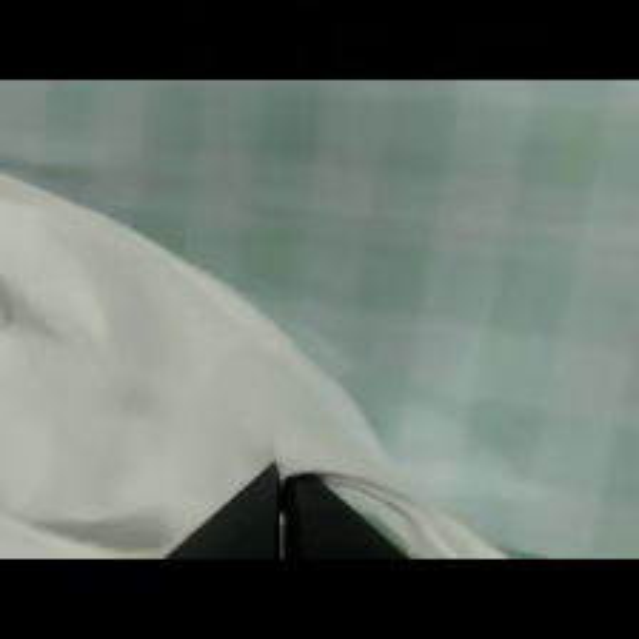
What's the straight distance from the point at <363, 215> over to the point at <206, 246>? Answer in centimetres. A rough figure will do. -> Straight line: 11 centimetres.
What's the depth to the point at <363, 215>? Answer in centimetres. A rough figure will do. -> I'd estimate 41 centimetres.
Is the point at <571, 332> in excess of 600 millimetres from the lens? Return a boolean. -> False
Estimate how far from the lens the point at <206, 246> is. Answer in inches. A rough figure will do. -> It's roughly 17 inches from the lens.
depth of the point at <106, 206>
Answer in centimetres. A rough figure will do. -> Somewhere near 45 centimetres.
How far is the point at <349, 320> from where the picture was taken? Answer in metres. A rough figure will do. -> That's 0.41 metres.
